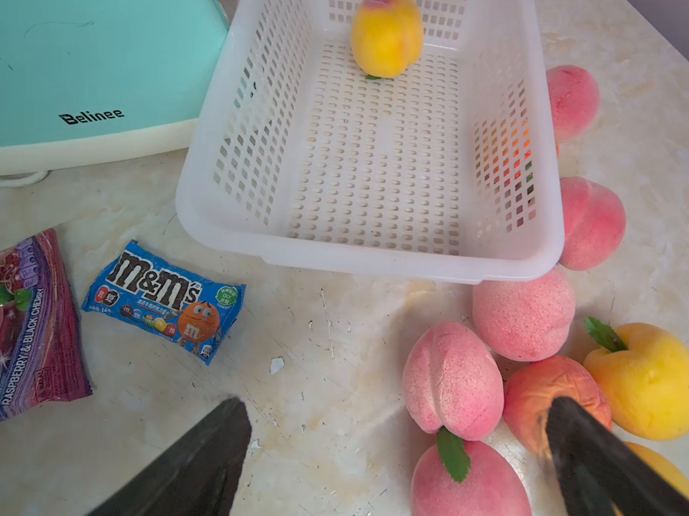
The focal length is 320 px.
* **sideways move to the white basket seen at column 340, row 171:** left by 5.4 cm
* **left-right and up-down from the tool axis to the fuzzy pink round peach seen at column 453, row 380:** right by 4.0 cm / down by 9.1 cm
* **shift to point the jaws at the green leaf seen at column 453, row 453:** right by 3.8 cm / down by 12.2 cm
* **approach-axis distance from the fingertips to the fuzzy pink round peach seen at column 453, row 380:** 9.0 cm
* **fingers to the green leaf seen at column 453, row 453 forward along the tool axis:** 6.2 cm
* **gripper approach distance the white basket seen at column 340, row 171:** 26.3 cm
